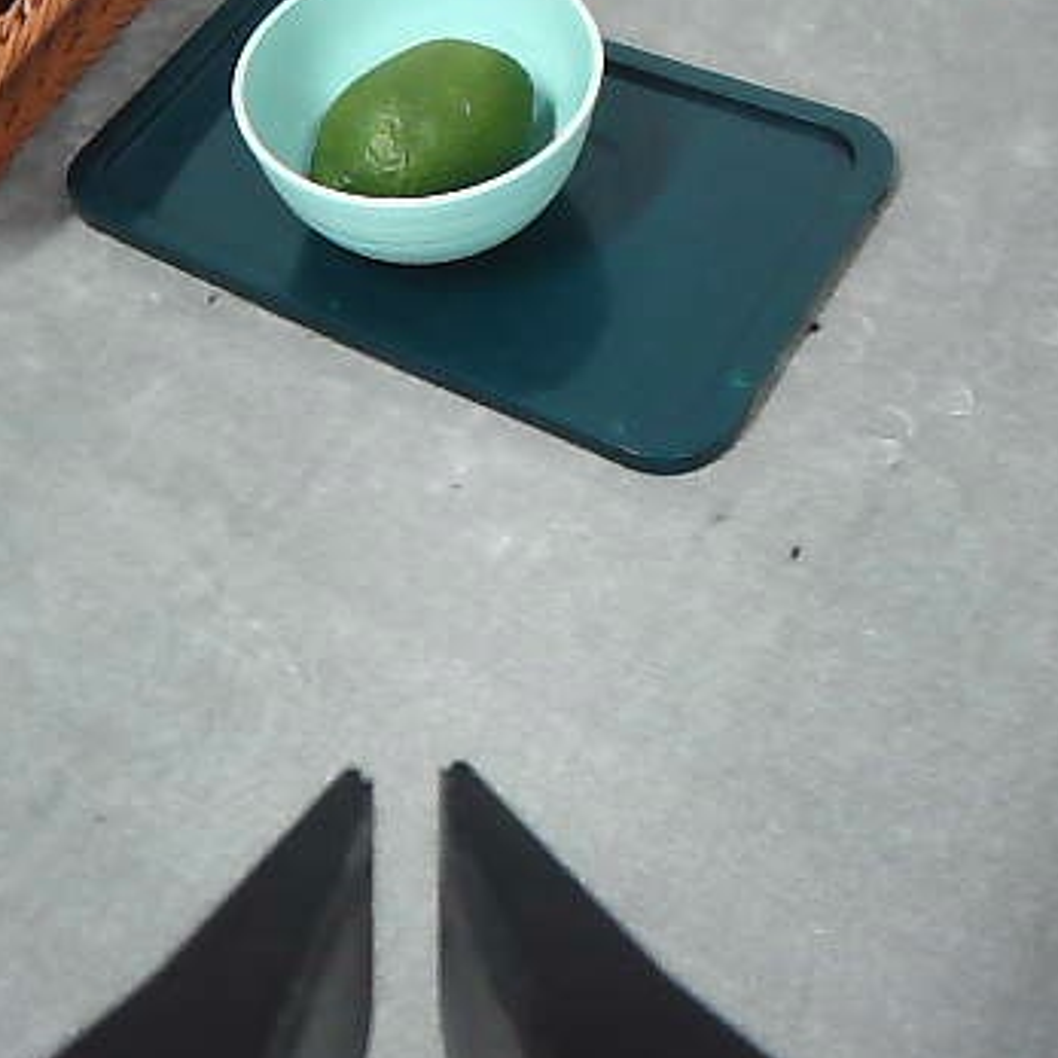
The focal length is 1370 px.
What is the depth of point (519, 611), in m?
0.402
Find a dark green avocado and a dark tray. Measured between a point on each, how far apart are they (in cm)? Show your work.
Dark green avocado: at (431, 117), depth ≈ 44.2 cm
Dark tray: at (708, 260), depth ≈ 46.1 cm
Gap across the image ≈ 10.3 cm
Depth gap = 46.1 − 44.2 = 1.9 cm
Straight-line distance = √(gap across the image² + depth gap²) = √(10.3² + 1.9²) = 10.5 cm
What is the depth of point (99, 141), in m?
0.521
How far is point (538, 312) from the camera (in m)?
0.457
